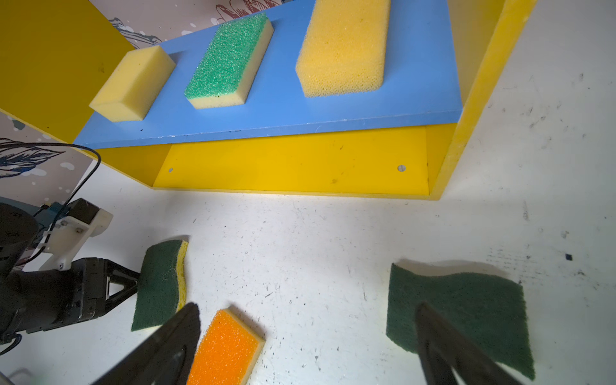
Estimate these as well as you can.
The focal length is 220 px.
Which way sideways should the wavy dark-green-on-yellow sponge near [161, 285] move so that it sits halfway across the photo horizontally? right
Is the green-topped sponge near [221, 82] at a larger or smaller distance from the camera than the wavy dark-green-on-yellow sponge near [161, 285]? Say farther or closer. closer
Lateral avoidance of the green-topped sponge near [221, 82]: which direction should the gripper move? right
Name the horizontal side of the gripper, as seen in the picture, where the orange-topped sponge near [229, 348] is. left
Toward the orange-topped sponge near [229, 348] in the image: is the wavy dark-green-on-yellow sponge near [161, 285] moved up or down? down
